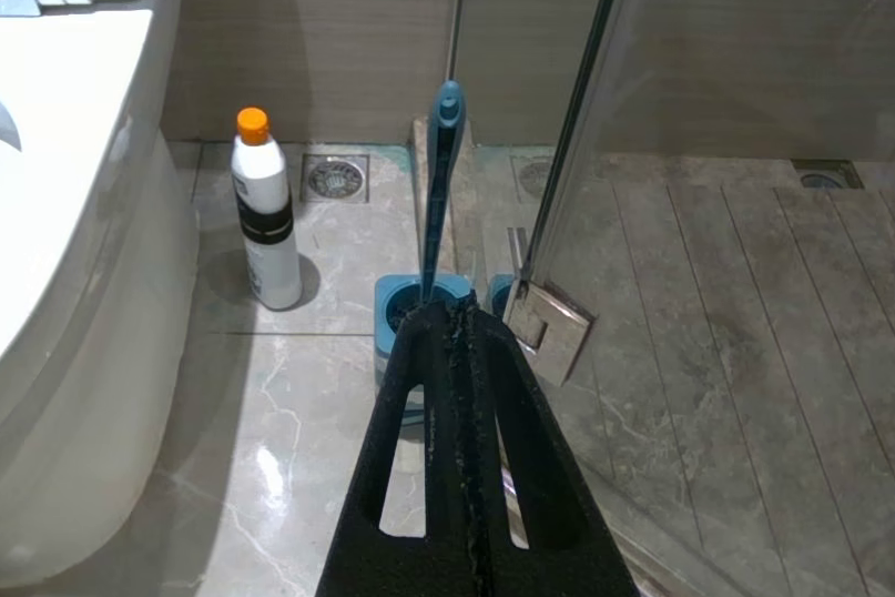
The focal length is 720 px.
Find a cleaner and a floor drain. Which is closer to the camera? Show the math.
Cleaner: at (258, 159), depth ≈ 75.5 cm
Floor drain: at (332, 170), depth ≈ 109.5 cm
Comparison: 75.5 < 109.5
Answer: cleaner
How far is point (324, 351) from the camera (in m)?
0.92
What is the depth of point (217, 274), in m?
0.97
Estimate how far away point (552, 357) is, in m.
0.57
